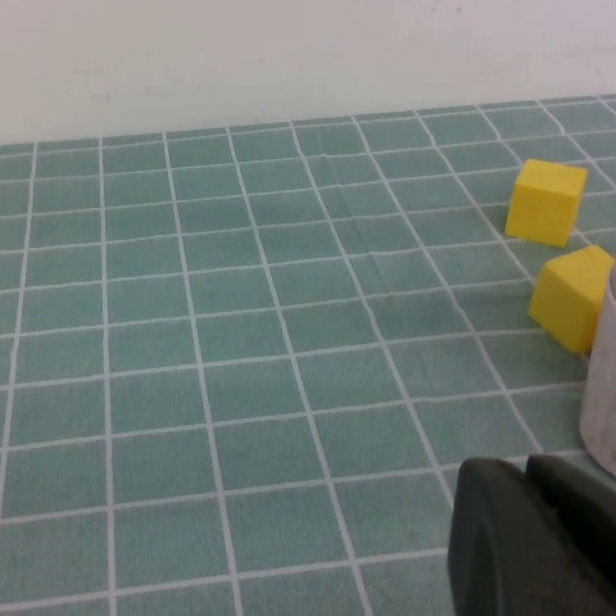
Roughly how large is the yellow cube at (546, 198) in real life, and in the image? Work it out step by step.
True span ≈ 5.2 cm
Edges: (536, 240), (555, 163)
Span in the image = √((555 − 536)² + (240 − 163)²) = 79 px
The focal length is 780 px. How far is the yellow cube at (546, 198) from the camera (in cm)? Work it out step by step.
Depth = focal length × true span ÷ span in the image = 780 × 5.2 ÷ 79 = 51.3 cm
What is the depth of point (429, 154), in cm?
61.6
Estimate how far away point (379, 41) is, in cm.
64.0
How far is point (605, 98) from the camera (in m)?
0.687
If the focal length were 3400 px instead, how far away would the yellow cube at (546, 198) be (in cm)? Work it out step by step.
Depth = focal length × true span ÷ span in the image = 3400 × 5.2 ÷ 79 = 223.8 cm
